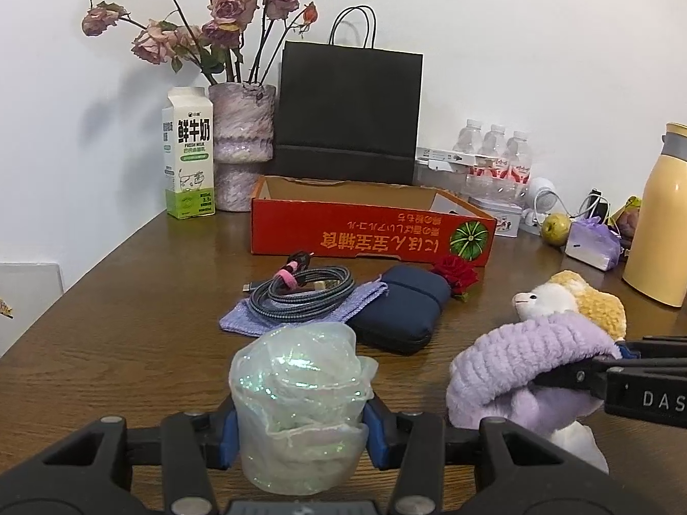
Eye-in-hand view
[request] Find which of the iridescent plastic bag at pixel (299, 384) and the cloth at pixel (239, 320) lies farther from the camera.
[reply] the cloth
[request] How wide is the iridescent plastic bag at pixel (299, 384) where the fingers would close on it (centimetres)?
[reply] approximately 4.1 cm
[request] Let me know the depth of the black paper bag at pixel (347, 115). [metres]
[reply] approximately 0.617 m
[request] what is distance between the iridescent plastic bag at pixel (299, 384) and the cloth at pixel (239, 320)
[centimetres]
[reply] approximately 20.7 cm
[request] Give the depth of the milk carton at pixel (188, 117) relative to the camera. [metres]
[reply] approximately 0.560 m
